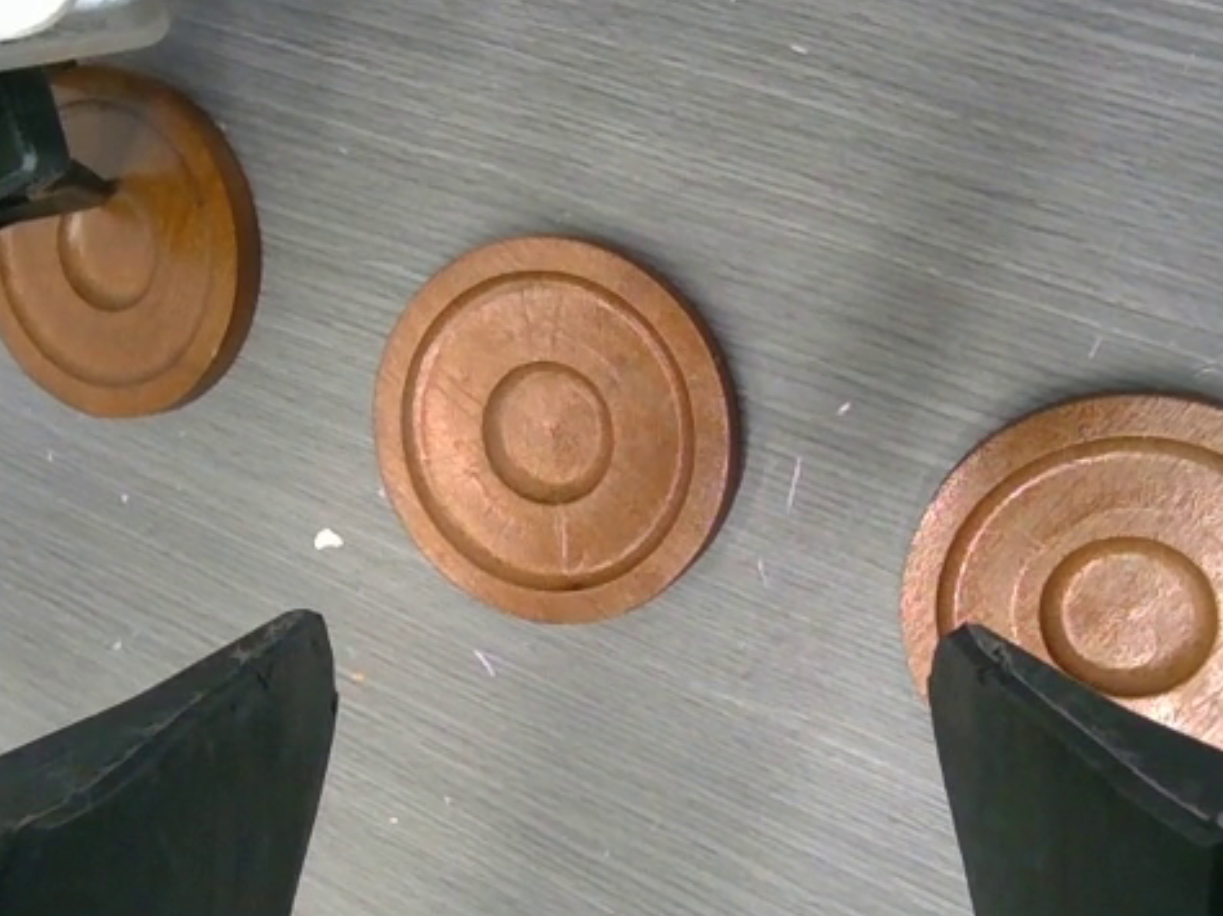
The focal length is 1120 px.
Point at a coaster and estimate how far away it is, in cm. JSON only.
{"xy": [556, 393], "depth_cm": 31.5}
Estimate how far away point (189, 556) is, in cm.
37.9
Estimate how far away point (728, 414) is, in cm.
29.5
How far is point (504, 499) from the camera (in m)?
0.324
